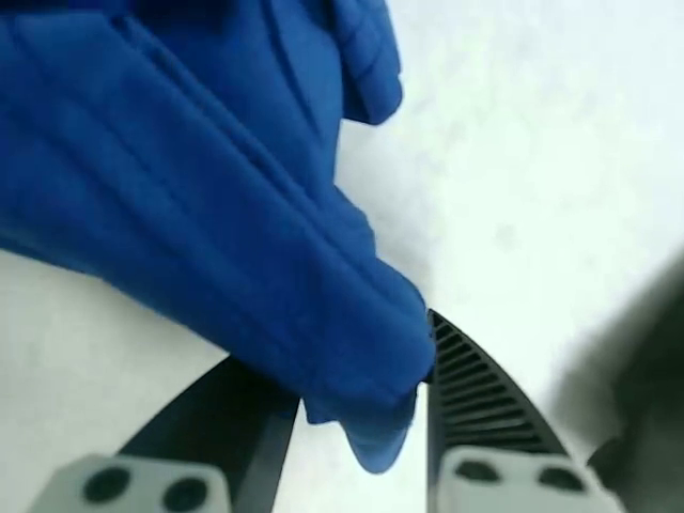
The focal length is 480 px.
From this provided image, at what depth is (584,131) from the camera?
0.116 meters

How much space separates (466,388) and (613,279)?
5.7 centimetres

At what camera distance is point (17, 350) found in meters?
0.115

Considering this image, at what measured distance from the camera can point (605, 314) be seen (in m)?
0.125

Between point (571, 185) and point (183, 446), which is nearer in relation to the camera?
point (183, 446)

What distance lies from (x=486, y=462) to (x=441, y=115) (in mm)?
73

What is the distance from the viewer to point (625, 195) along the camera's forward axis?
0.120 meters

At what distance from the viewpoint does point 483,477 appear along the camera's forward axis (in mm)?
74

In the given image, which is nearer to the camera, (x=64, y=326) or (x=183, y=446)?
(x=183, y=446)

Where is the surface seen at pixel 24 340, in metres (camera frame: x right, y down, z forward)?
(-0.074, 0.022, 0.115)

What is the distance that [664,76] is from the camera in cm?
11.6

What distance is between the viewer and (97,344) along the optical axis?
0.116m

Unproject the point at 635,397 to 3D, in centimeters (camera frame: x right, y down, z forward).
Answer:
(7.6, 3.8, 12.4)

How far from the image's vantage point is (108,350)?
11.7 cm

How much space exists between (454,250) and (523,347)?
32 mm

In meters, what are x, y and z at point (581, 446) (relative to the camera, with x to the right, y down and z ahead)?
(0.067, 0.054, 0.133)

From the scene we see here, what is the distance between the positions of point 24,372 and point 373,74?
10.7 cm

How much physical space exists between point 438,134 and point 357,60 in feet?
0.085

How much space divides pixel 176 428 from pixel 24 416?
60 millimetres

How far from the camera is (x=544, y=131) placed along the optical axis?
115 millimetres
